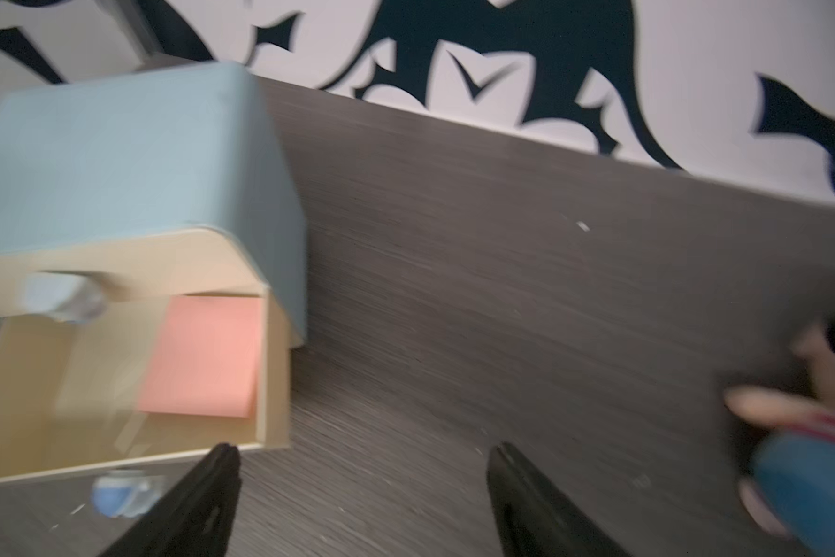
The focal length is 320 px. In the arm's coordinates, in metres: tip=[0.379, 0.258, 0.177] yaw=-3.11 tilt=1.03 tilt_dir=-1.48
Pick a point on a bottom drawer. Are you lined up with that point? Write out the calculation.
Bottom drawer: pixel (49, 419)
Going straight down, the gripper lands at: (395, 476)
Gap right in the picture ~ -0.213 m
Gap up in the picture ~ 0.026 m
Picture right, in the arm's axes = (cos(yaw), sin(yaw)) = (cos(-3.11), sin(-3.11)) = (-1.000, -0.032)
Picture up, in the arm's axes = (-sin(yaw), cos(yaw)) = (0.032, -1.000)
Move = gap right * picture right + gap up * picture up = -0.213 * (-1.000, -0.032) + 0.026 * (0.032, -1.000) = (0.214, -0.019) m
New position = tip + move = (0.379, 0.258) + (0.214, -0.019) = (0.593, 0.239) m
Distance to move = sqrt(0.214**2 + (-0.019)**2) = 0.215 m
Lined up (within 0.02 m)? 0.215 >= 0.02, so no
